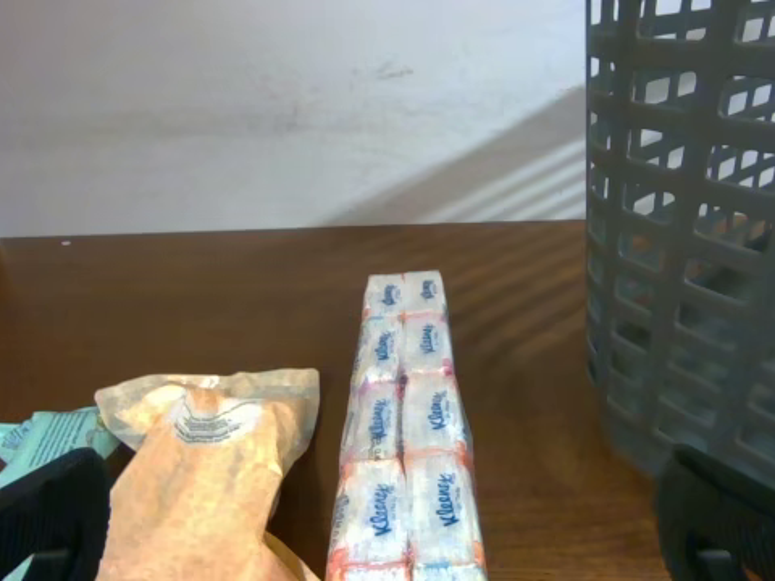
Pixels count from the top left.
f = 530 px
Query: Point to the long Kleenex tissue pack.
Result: (409, 436)
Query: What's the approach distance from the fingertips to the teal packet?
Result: 6.0 in
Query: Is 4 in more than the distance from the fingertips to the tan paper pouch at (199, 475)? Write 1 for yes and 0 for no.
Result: 0
